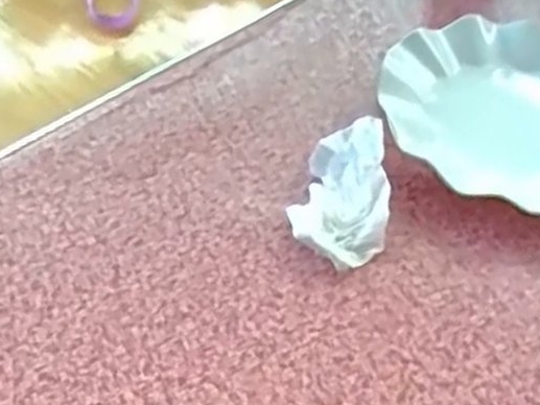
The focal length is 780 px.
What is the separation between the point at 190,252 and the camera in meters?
0.464

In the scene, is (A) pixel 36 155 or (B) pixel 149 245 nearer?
(B) pixel 149 245

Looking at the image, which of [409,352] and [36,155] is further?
[36,155]

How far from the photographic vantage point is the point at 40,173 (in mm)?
503

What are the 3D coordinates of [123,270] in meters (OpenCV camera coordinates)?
(-0.083, 0.039, 0.452)

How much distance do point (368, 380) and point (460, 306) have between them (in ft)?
0.245

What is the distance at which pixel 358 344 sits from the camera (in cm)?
42.4

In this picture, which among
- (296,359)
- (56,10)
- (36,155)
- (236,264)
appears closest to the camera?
(296,359)

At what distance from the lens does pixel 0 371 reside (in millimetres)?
409

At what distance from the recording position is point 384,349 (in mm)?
423

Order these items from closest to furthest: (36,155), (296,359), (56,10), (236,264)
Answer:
(296,359), (236,264), (36,155), (56,10)

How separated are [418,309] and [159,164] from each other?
19.0 cm

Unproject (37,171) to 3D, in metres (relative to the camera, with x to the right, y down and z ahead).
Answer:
(-0.146, -0.019, 0.503)

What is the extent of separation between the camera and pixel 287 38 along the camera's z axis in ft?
1.938

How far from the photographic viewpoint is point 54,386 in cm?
40.4

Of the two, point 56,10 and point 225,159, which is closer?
point 225,159

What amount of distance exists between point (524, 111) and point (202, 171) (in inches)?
9.07

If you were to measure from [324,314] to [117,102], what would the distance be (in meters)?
0.216

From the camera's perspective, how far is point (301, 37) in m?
0.594

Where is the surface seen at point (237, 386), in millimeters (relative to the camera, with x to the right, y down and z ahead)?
(-17, 96, 405)

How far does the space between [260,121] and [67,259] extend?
0.161 metres

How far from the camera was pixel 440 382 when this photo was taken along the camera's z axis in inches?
16.14

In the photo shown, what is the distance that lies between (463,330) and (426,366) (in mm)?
33
